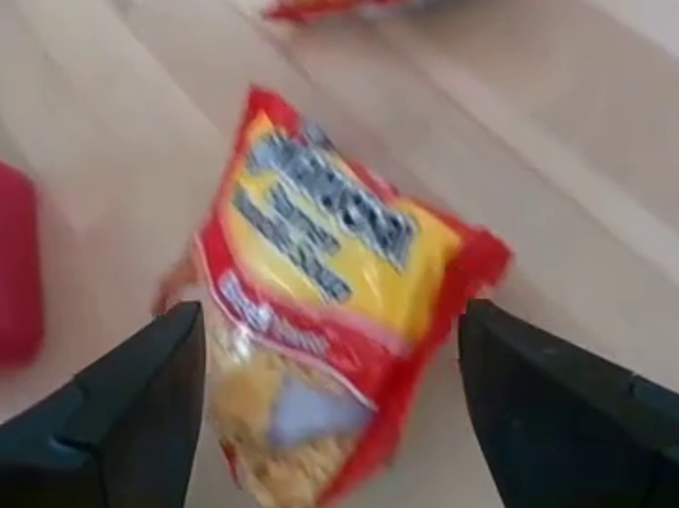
> Robot, how far forward along the gripper's pointing direction is the red Maruchan packet from your fingertips? Measure in millimeters. Answer in JSON.
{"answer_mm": 69}
> Verify: TCP axis passes within 15 millimeters of the red Maruchan packet. Answer in JSON.
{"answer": false}
